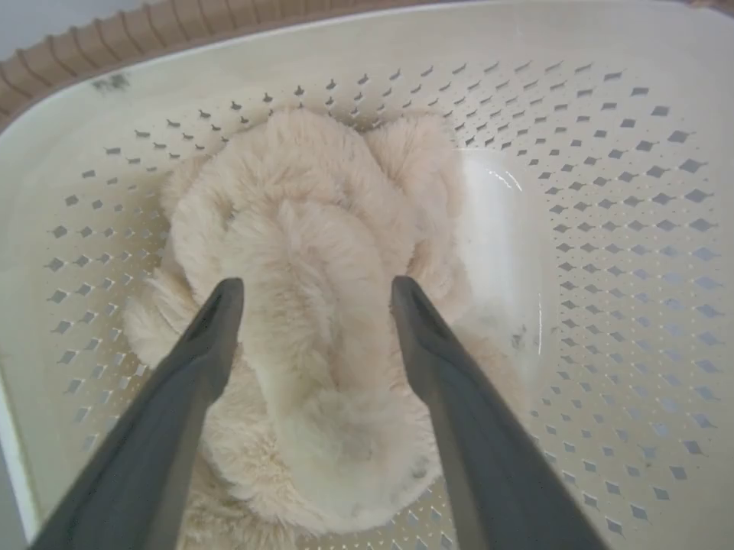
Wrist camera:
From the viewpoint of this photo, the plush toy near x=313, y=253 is 13 centimeters away.
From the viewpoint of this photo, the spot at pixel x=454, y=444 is 7 centimeters away.
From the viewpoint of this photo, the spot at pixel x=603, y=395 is 23 centimeters away.
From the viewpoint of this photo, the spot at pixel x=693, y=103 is 15 centimeters away.
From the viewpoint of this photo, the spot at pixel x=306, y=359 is 12 centimeters away.
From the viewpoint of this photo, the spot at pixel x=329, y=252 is 13 centimeters away.
